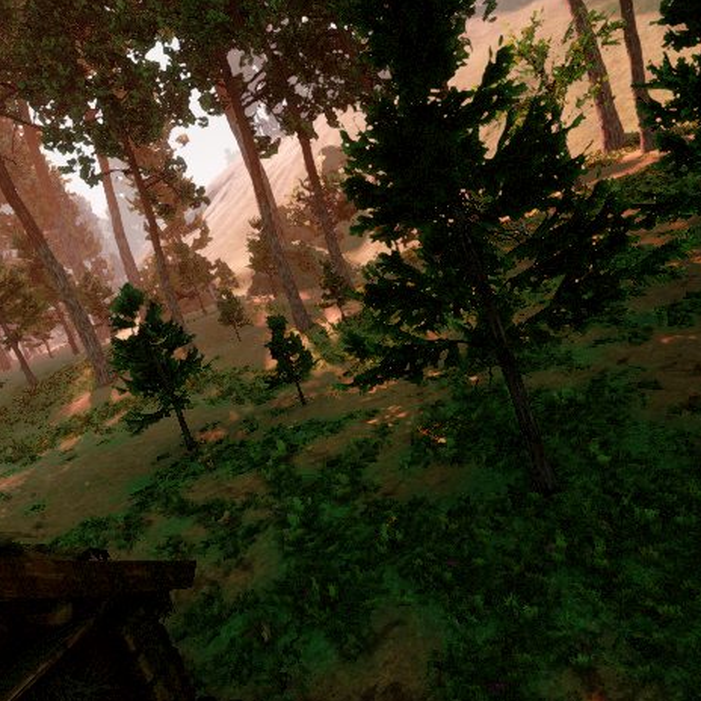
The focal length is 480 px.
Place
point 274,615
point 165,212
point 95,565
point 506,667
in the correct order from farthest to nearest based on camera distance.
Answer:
point 165,212
point 274,615
point 506,667
point 95,565

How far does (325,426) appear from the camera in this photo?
15.1 m

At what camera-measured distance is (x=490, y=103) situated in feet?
22.0

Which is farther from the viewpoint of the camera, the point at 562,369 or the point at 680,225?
the point at 680,225

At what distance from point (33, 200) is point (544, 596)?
70261mm

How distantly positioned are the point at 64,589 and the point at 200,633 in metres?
5.33

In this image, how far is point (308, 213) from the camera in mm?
50749

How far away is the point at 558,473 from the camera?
29.7 ft

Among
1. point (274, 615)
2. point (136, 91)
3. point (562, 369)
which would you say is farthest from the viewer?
point (136, 91)

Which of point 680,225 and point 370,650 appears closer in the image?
point 370,650

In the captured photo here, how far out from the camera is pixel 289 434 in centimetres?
1575

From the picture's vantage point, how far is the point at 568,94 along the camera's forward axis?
43.6m

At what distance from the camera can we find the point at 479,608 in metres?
7.36

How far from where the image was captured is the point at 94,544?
12.5 meters

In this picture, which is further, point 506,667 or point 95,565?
point 506,667

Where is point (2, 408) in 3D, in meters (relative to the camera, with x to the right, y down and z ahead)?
(-23.44, 3.87, 31.56)

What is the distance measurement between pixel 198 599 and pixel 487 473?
6.24 meters

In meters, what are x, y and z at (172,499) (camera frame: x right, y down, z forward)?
(-5.01, 4.15, 13.58)

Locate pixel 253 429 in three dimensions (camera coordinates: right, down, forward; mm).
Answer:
(-3591, 2849, 17626)

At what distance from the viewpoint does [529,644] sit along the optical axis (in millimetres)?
6701

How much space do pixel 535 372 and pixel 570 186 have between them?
750 centimetres

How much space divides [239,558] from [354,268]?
3271cm

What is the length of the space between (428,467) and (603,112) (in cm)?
3093
